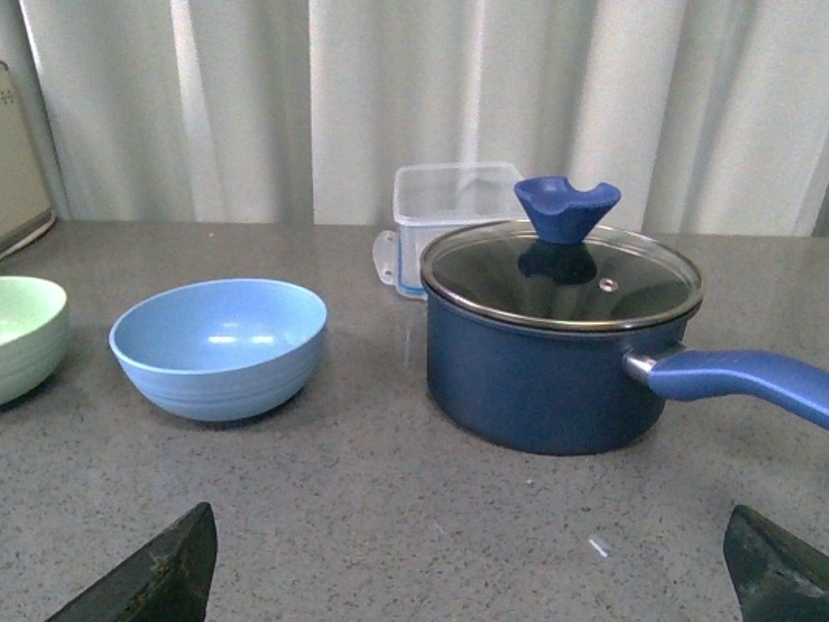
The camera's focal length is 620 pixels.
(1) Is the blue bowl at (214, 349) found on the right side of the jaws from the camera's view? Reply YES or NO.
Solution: NO
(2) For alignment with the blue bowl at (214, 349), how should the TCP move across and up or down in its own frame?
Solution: 0.148 metres left, 0.134 metres down
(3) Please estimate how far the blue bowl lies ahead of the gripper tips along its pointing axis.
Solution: 0.322 metres
